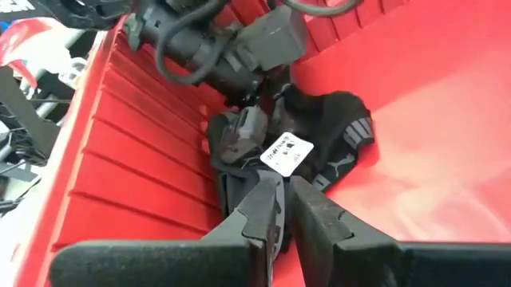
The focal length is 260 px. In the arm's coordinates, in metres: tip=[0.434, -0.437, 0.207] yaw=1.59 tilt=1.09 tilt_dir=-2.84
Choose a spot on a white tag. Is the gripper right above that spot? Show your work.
White tag: at (285, 151)
Where the gripper would land: (361, 271)
Offset right in the image ≈ -0.034 m
Offset up in the image ≈ 0.095 m
Image right, in the arm's axes = (cos(yaw), sin(yaw)) = (cos(1.59), sin(1.59)) = (-0.019, 1.000)
Image up, in the arm's axes = (-sin(yaw), cos(yaw)) = (-1.000, -0.019)
Move = offset right * image right + offset up * image up = -0.034 * (-0.019, 1.000) + 0.095 * (-1.000, -0.019) = (-0.094, -0.036) m
Target = tip + move = (0.434, -0.437) + (-0.094, -0.036) = (0.340, -0.473) m
Distance to move = sqrt((-0.094)^2 + (-0.036)^2) = 0.101 m
Lined up (within 0.02 m)? 0.101 >= 0.02, so no
